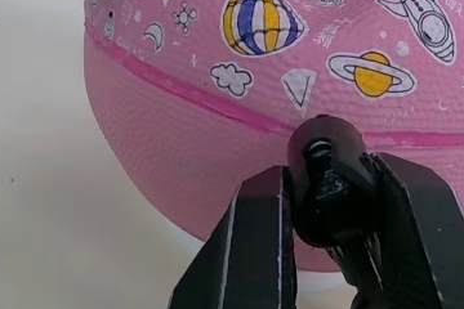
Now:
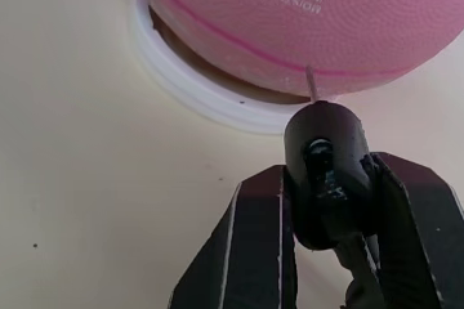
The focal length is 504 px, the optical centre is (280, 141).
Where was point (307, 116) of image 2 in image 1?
on the gripper
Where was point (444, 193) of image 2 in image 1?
on the gripper
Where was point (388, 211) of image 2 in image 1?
on the gripper
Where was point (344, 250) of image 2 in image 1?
on the gripper
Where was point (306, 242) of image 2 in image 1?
on the gripper
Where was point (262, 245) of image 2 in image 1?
on the gripper
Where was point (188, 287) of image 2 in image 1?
on the gripper
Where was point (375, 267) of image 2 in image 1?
on the gripper
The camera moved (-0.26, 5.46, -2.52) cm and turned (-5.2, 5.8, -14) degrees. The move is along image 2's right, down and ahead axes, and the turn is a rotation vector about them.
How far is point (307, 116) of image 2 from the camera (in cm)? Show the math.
In image 1: it moves with the camera, so can't triangulate
Estimated depth ≈ 10.5 cm
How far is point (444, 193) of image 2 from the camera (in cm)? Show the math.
In image 1: it moves with the camera, so can't triangulate
Estimated depth ≈ 7.7 cm
